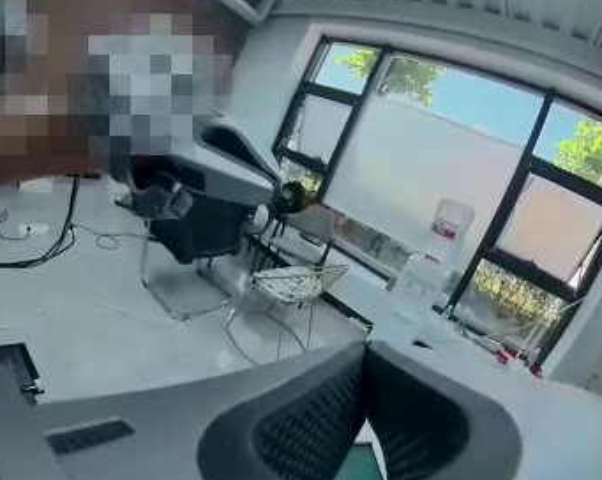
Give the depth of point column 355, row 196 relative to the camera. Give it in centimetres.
It's roughly 294.7 centimetres from the lens.
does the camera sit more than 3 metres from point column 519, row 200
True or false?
false
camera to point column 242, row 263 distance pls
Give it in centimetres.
Its depth is about 291.1 centimetres.
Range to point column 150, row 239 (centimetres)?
Approximately 260.3 centimetres.
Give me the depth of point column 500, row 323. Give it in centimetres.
The depth is 210.2 centimetres.
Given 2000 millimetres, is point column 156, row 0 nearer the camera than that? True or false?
false
